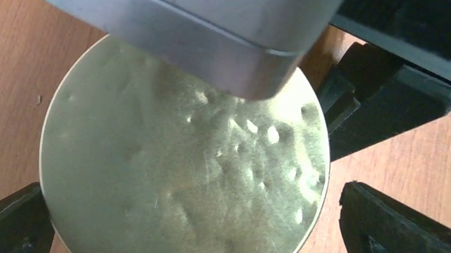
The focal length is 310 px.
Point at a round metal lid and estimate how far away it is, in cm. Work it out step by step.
Pixel: (174, 177)
Endpoints: (41, 146), (324, 195)
Size in pixels = √((324 - 41)² + (195 - 146)²) = 287 px
Real size ≈ 8.1 cm
Depth = focal length · real size / size in pixels = 310 · 8.1 / 287 = 8.7 cm
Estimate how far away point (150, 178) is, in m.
0.086
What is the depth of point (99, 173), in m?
0.086
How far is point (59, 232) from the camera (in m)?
0.084
